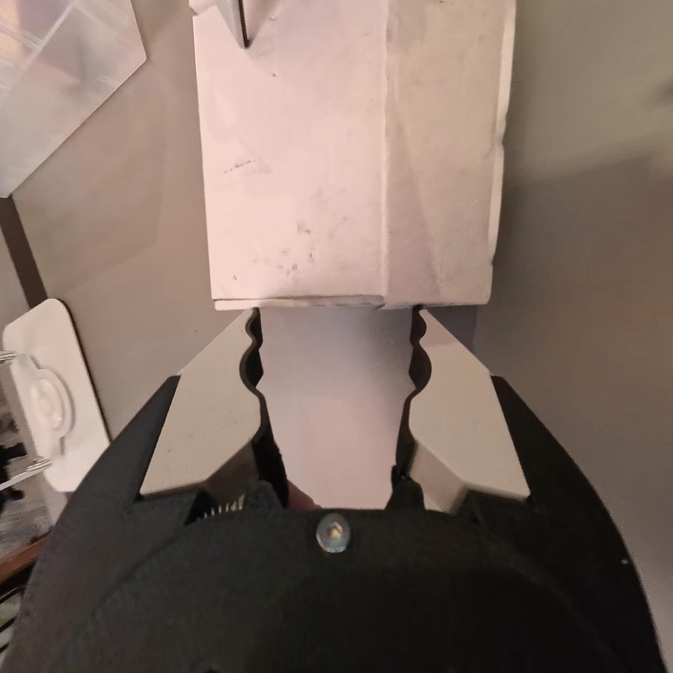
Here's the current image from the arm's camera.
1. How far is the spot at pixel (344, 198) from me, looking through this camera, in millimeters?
123 mm
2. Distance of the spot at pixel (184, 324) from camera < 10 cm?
No
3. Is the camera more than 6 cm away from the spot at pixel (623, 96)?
Yes
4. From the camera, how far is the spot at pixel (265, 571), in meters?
0.045 m
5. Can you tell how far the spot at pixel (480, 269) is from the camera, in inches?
5.0 in
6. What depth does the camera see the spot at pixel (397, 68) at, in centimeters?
10.8 cm
